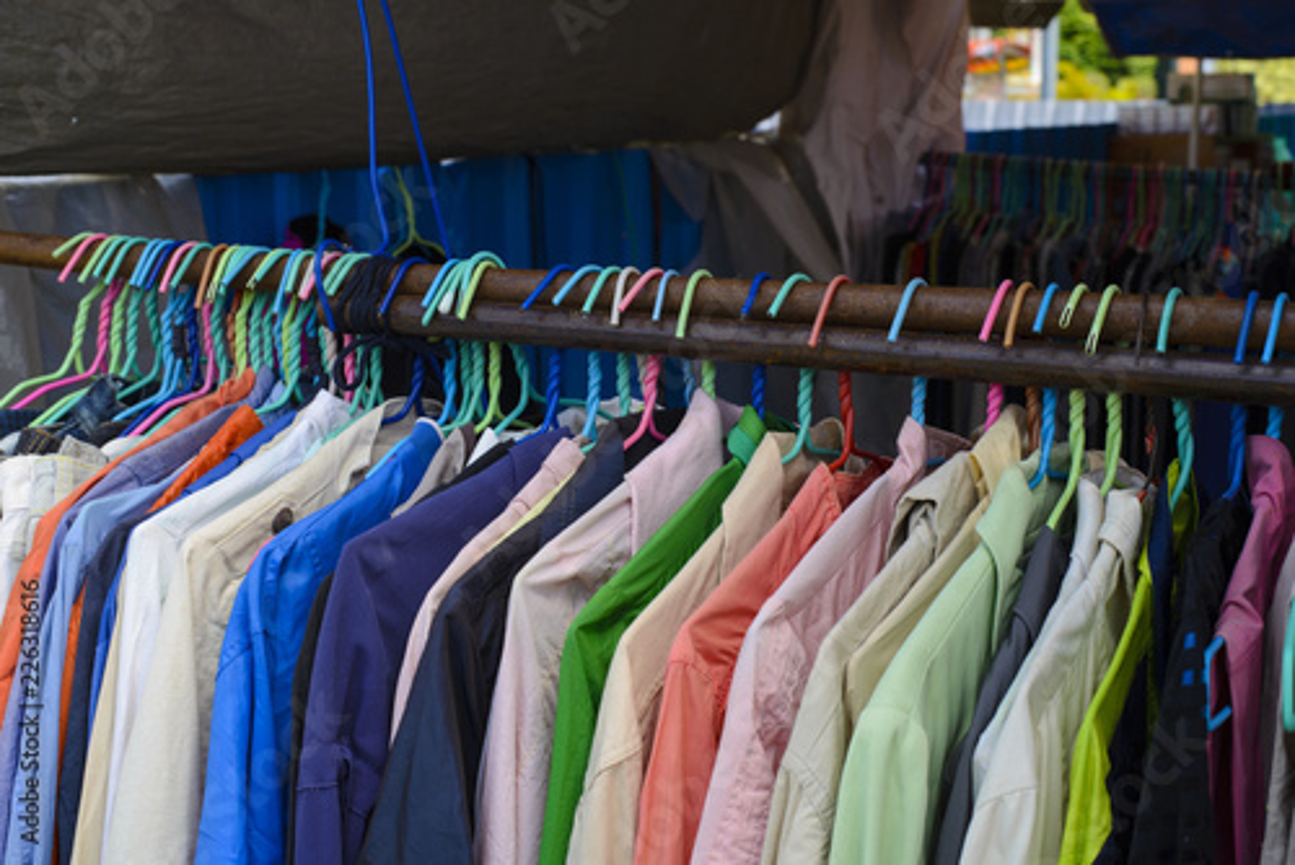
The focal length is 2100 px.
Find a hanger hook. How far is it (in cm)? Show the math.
Pixel: (894, 335)
Edge pixels: (910, 280), (923, 426)
Size in pixels = √((923 − 910)² + (426 − 280)²) = 147 px
Actual size ≈ 9.9 cm
Distance = focal length × actual size / size in pixels = 2100 × 9.9 / 147 = 141.4 cm
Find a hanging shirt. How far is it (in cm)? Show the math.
Pixel: (472, 555)
Edge pixels: (392, 736), (565, 444)
Size in pixels = √((565 − 392)² + (736 − 444)²) = 339 px
Actual size ≈ 23.5 cm
Distance = focal length × actual size / size in pixels = 2100 × 23.5 / 339 = 145.6 cm
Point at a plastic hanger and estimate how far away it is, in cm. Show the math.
Pixel: (1228, 495)
Edge pixels: (1213, 729), (1254, 293)
Size in pixels = √((1254 − 1213)² + (729 − 293)²) = 438 px
Actual size ≈ 28.0 cm
Distance = focal length × actual size / size in pixels = 2100 × 28.0 / 438 = 134.2 cm
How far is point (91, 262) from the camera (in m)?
1.666
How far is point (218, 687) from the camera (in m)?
1.393
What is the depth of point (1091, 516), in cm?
132.8
